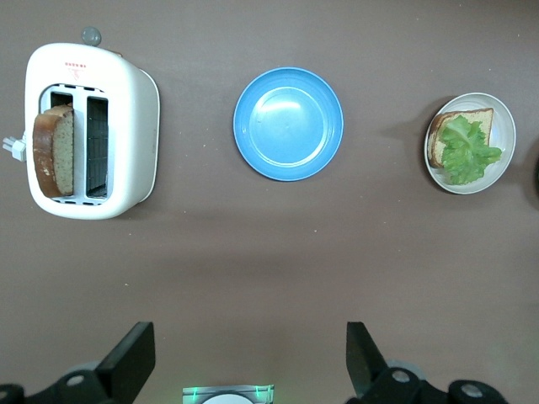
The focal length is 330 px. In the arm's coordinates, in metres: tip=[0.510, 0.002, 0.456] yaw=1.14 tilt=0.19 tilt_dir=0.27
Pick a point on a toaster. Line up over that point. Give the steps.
Toaster: pixel (113, 97)
Where the gripper would land: (235, 182)
Error right in the image ≈ -0.149 m
Error up in the image ≈ 0.140 m
Image right, in the arm's axes = (cos(yaw), sin(yaw)) = (cos(1.14), sin(1.14)) = (0.418, 0.909)
Image up, in the arm's axes = (-sin(yaw), cos(yaw)) = (-0.909, 0.418)
Move = error right × image right + error up × image up = -0.149 × (0.418, 0.909) + 0.140 × (-0.909, 0.418) = (-0.190, -0.077) m
Goal = tip + move = (0.510, 0.002) + (-0.190, -0.077) = (0.320, -0.075) m
Length of the move = √((-0.190)² + (-0.077)²) = 0.205 m
Lined up to begin with (within 0.02 m)? 0.205 ≥ 0.02, so no
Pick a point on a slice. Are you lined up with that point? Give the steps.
Slice: pixel (53, 125)
Where the gripper would land: (235, 182)
Error right in the image ≈ -0.201 m
Error up in the image ≈ 0.107 m
Image right, in the arm's axes = (cos(yaw), sin(yaw)) = (cos(1.14), sin(1.14)) = (0.418, 0.909)
Image up, in the arm's axes = (-sin(yaw), cos(yaw)) = (-0.909, 0.418)
Move = error right × image right + error up × image up = -0.201 × (0.418, 0.909) + 0.107 × (-0.909, 0.418) = (-0.181, -0.138) m
Goal = tip + move = (0.510, 0.002) + (-0.181, -0.138) = (0.329, -0.136) m
Length of the move = √((-0.181)² + (-0.138)²) = 0.228 m
Lined up (within 0.02 m)? 0.228 ≥ 0.02, so no
